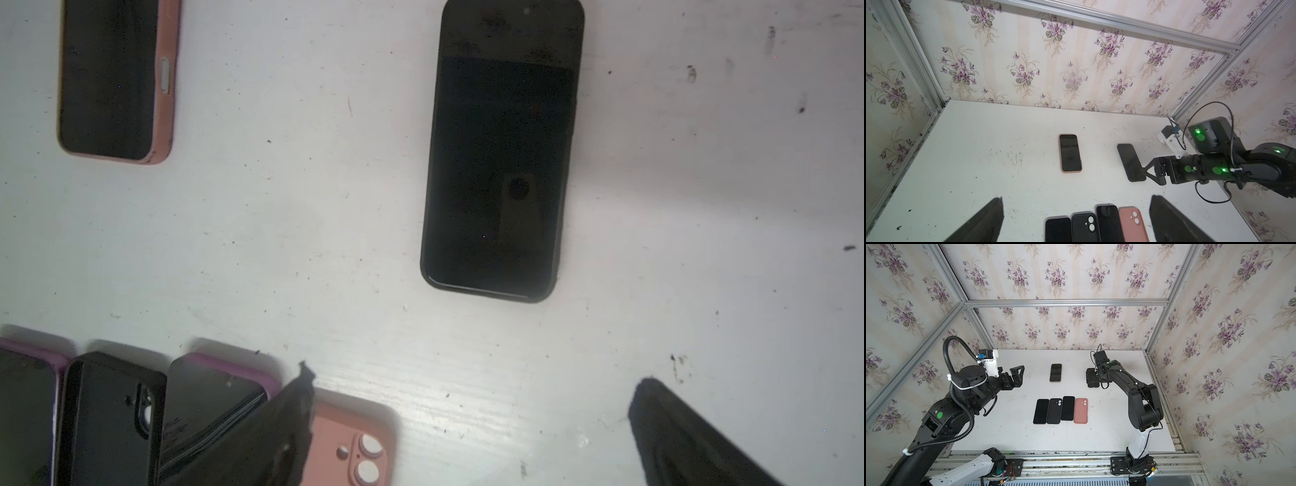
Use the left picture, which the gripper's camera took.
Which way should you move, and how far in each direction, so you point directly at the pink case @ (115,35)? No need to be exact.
8 inches left / 3 inches up
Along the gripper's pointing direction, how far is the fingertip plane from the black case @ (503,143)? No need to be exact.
4 inches
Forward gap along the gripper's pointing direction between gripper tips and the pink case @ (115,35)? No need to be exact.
7 inches
